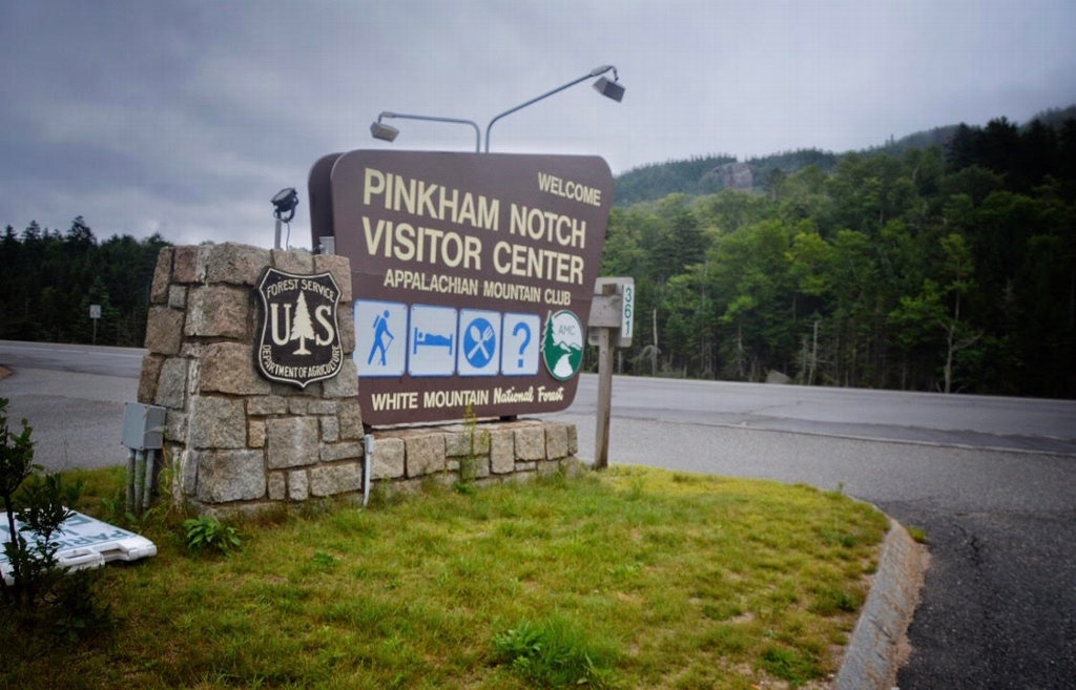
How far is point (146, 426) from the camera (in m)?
4.480
